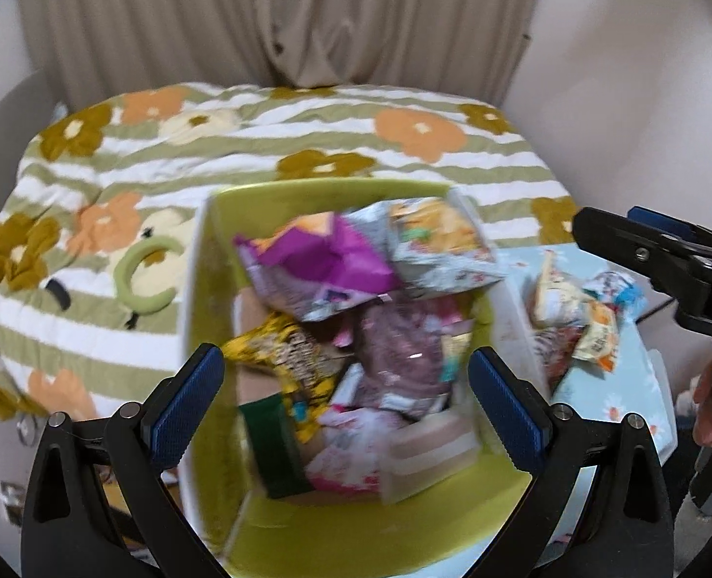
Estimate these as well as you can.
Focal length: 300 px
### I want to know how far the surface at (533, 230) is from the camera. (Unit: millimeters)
731mm

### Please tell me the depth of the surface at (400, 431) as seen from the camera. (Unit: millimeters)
239mm

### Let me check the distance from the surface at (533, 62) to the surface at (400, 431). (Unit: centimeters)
146.7cm

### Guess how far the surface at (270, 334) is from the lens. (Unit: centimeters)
25.8cm

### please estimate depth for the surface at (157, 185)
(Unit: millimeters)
653mm

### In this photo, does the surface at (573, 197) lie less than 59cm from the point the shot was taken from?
no

